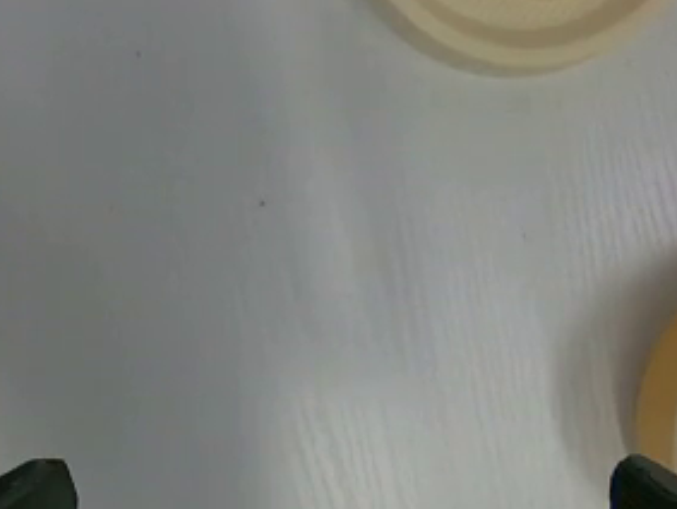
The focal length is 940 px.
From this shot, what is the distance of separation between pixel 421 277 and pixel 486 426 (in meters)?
0.055

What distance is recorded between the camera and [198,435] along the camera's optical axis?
303 mm

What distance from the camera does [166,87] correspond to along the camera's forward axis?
11.70 inches

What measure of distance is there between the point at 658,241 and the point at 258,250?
133 mm

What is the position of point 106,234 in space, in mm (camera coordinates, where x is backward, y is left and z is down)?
(-297, 73, -6)

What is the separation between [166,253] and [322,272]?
0.050m

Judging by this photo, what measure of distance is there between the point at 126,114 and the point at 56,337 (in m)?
0.074

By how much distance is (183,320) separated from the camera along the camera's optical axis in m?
0.301

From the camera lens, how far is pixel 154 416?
30.2 cm

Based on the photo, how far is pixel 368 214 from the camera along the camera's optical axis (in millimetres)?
305

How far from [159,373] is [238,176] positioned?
0.068 metres

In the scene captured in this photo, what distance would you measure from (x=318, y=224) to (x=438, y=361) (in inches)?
2.36

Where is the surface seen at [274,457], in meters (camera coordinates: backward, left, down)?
(-0.306, 0.021, 0.067)

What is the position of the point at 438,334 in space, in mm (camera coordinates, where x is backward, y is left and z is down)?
(-309, -33, 27)

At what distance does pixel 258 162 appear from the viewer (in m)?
0.301

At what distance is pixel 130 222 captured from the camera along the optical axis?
298 mm

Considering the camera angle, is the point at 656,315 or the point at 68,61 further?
the point at 656,315

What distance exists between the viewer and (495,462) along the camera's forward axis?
1.026 ft

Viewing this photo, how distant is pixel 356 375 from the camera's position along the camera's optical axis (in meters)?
0.307
